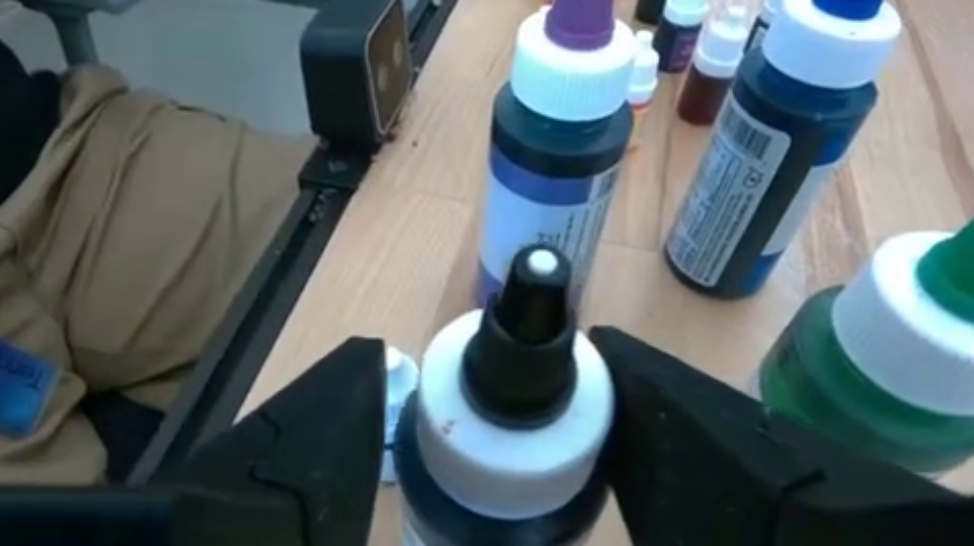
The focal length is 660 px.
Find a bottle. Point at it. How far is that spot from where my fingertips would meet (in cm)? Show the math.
Where the fingertips would meet: at (488, 351), depth: about 10.9 cm
Bottle: at (801, 101), depth: about 16.6 cm
Ahead = object depth - fingertip depth = 16.6 - 10.9 = 5.7 cm
Right of the fingertips: about 8.4 cm
Down from the fingertips: about -5.3 cm
Distance = sqrt(ahead^2 + right^2 + down^2) = sqrt(5.7^2 + 8.4^2 + (-5.3)^2) = 11.5 cm
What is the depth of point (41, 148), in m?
0.529
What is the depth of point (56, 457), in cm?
42.8
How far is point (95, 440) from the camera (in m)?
0.462
